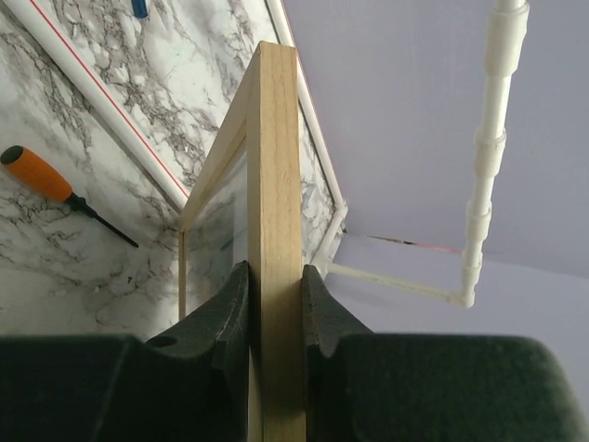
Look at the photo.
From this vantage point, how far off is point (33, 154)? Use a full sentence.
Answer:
From the viewpoint of this photo, point (33, 154) is 33.5 cm away.
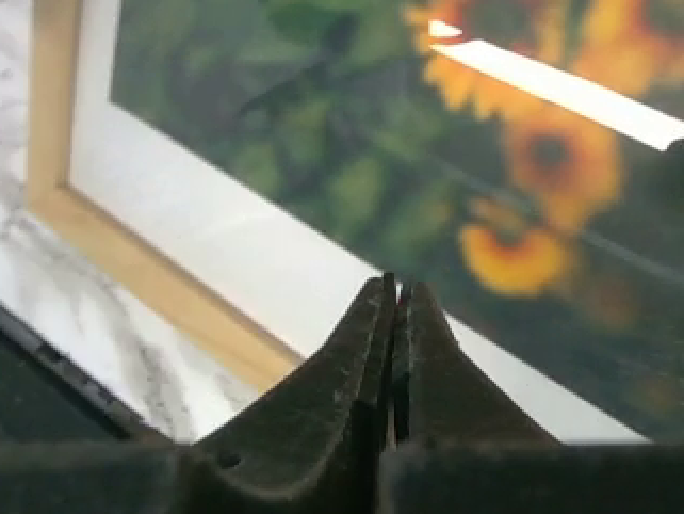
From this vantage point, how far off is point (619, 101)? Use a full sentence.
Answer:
From the viewpoint of this photo, point (619, 101) is 19.2 cm away.
